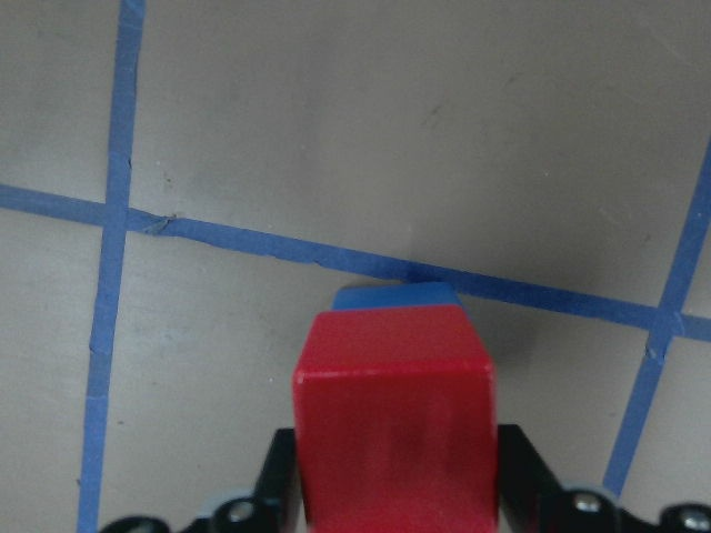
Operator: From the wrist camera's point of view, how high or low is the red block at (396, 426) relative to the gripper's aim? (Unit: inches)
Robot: Up 0.8 in.
